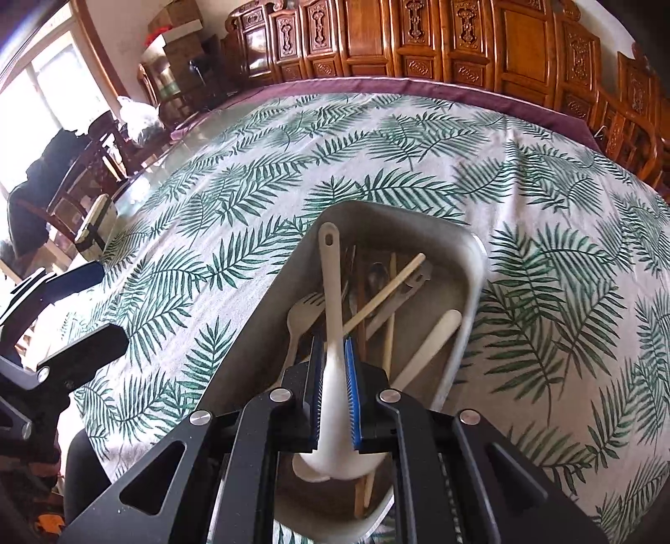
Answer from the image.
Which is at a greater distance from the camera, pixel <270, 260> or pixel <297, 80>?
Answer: pixel <297, 80>
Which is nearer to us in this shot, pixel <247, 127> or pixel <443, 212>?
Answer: pixel <443, 212>
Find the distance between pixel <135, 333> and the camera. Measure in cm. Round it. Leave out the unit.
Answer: 24
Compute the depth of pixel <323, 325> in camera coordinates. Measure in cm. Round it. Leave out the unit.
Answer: 19
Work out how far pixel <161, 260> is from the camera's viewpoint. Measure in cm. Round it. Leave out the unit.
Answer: 30
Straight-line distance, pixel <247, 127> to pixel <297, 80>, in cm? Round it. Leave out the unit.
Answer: 96
